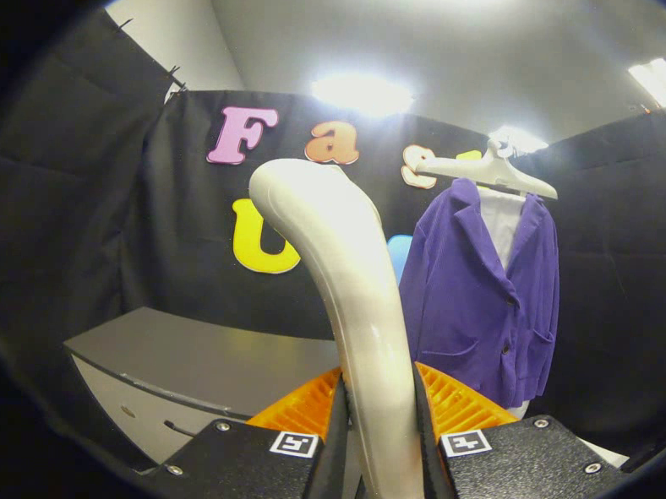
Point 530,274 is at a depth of 363 mm.
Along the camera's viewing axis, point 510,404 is 311 mm out.
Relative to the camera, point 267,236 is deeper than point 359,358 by 813 mm.
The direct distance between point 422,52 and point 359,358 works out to 2352 mm.
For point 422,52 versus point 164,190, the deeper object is point 422,52.
